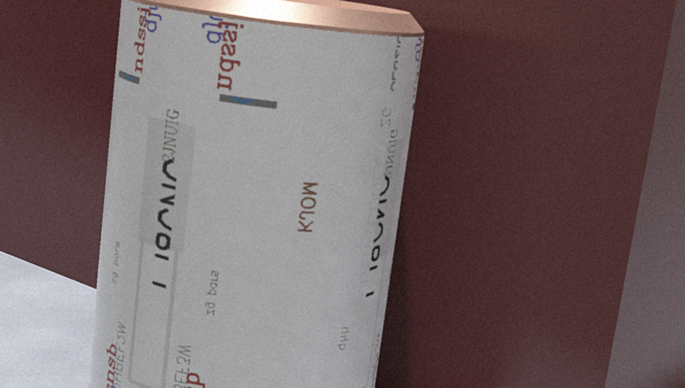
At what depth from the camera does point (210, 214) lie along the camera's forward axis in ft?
0.80

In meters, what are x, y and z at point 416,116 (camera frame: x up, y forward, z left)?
(0.021, 0.298, -0.020)

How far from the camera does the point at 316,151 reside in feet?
0.80

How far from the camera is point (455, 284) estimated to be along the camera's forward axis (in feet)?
0.97

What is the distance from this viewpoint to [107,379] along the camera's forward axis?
0.871ft

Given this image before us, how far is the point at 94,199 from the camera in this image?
0.38 meters

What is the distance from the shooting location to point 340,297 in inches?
10.09

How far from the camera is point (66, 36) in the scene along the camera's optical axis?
0.38m

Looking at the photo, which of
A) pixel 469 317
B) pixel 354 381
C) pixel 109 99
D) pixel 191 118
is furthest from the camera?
pixel 109 99

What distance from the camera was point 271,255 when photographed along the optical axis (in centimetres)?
24.6

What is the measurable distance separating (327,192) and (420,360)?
7.8cm

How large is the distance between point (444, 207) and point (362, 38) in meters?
0.07

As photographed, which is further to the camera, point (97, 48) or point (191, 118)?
point (97, 48)

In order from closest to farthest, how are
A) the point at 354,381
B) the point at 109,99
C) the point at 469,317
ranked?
the point at 354,381 → the point at 469,317 → the point at 109,99

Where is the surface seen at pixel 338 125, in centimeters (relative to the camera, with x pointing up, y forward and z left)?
(1.5, 24.4, 0.1)

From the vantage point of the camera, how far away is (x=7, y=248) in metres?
0.41

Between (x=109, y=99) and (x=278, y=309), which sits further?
(x=109, y=99)

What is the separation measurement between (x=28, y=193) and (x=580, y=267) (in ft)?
0.70

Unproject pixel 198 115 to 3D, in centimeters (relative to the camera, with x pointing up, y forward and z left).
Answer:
(1.7, 24.1, 3.2)

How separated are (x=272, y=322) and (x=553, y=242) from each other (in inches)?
3.01

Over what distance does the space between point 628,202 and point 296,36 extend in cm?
9.1

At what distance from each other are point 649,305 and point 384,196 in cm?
8.0

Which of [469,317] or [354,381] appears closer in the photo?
[354,381]
